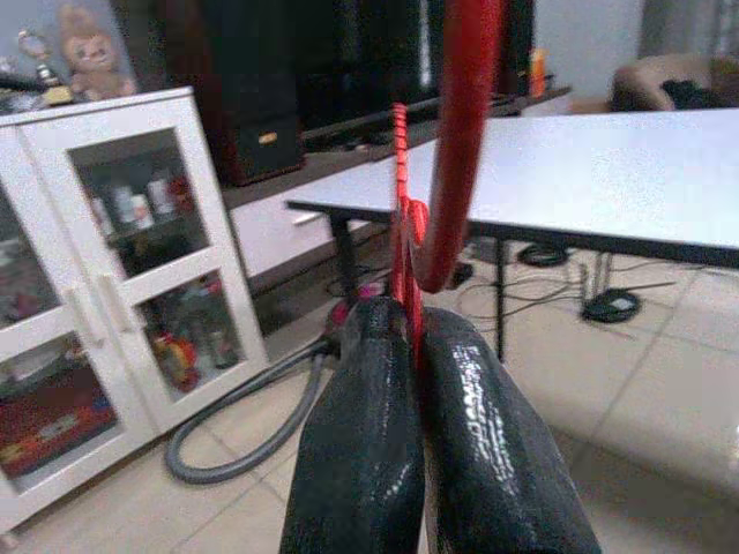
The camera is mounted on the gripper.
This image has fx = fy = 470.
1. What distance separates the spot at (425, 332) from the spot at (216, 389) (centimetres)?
Around 129.1 cm.
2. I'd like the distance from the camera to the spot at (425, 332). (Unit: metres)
Depth: 0.082 m.
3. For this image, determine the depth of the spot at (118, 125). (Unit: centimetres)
100.3 cm.
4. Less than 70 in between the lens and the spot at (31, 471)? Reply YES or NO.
YES
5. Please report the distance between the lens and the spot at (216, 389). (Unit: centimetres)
126.5 cm from the camera.
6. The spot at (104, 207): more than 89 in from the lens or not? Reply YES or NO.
NO
